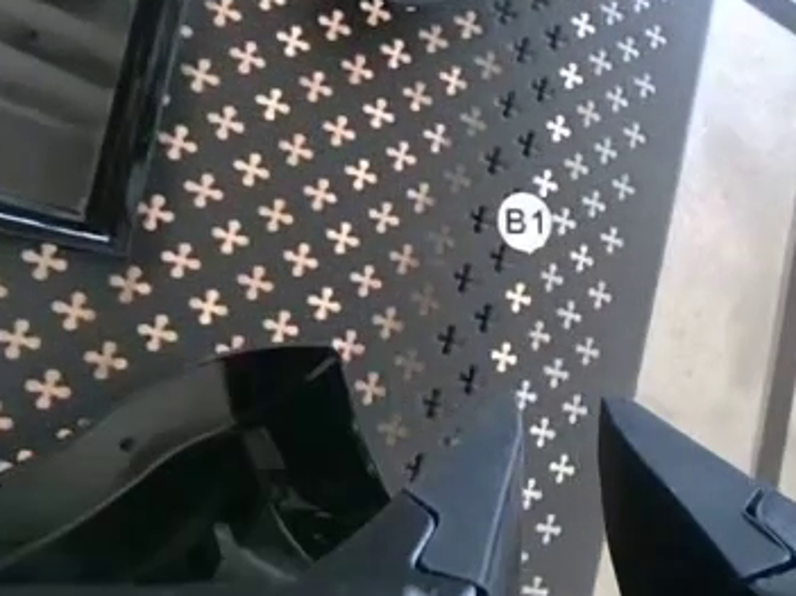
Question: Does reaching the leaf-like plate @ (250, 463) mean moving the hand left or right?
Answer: left

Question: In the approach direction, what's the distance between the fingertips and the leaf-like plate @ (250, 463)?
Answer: 0.021 meters

